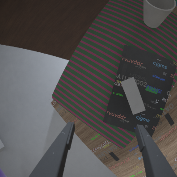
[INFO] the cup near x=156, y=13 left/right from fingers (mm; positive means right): 102
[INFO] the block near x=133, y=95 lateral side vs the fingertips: right
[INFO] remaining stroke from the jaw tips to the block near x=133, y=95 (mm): 122
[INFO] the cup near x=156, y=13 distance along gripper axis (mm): 138
